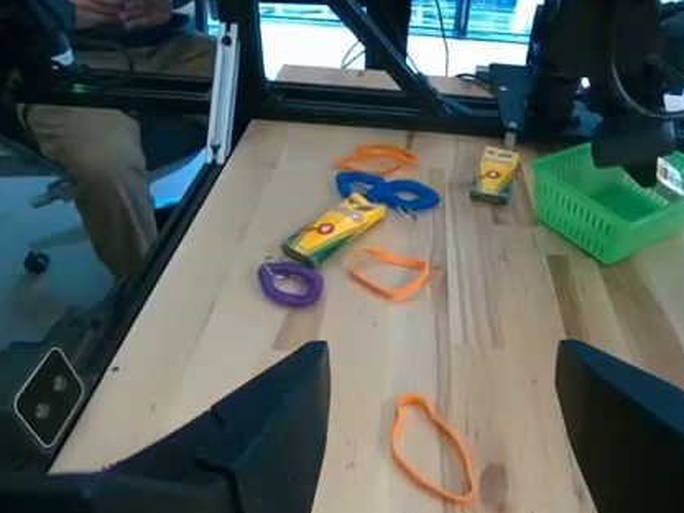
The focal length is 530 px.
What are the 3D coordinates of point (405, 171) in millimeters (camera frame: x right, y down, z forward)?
(68, -89, 561)

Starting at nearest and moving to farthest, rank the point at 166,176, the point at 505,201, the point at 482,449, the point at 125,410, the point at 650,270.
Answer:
1. the point at 482,449
2. the point at 125,410
3. the point at 650,270
4. the point at 505,201
5. the point at 166,176

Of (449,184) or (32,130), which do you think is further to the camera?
(32,130)

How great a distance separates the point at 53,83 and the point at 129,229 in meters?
0.55

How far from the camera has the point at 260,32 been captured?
0.61 meters

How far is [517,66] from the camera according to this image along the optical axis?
29.21 inches

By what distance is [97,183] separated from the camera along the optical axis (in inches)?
44.05

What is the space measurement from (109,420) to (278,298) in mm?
137

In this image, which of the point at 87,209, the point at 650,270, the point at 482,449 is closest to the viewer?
the point at 482,449

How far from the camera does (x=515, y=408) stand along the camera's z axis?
0.33 m

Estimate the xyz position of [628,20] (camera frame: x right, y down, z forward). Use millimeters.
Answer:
(167, -138, 294)

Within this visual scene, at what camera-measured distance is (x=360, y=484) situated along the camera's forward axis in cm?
29.7

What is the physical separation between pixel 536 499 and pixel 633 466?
247 millimetres

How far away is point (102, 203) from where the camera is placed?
114.8 cm

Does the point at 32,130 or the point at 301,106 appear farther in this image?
the point at 32,130

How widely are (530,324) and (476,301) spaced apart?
0.04 metres

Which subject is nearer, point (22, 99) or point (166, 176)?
point (22, 99)

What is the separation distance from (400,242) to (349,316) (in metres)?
0.10

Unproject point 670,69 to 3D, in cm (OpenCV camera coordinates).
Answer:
(23.4, -13.4, 35.6)

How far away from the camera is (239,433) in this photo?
0.07 m

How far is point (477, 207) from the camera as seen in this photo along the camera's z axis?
0.51m

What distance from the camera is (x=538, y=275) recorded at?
0.43 meters
